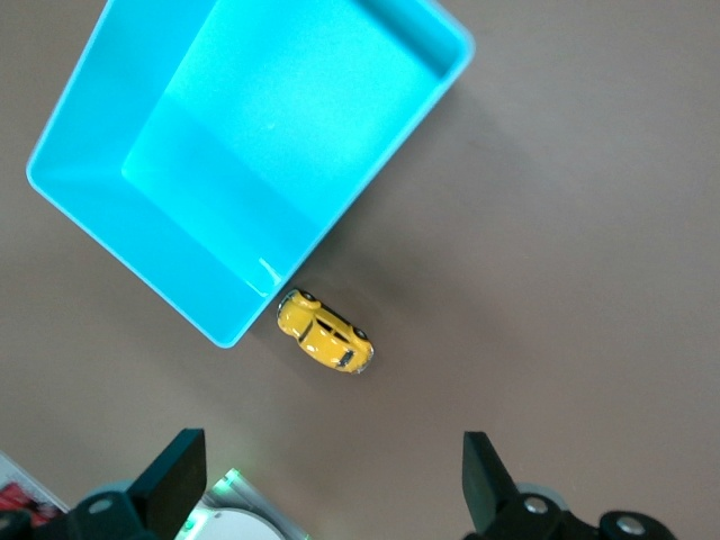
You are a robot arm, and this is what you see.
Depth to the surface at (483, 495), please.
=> around 123 mm
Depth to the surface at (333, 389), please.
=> around 500 mm
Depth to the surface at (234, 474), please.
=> around 564 mm
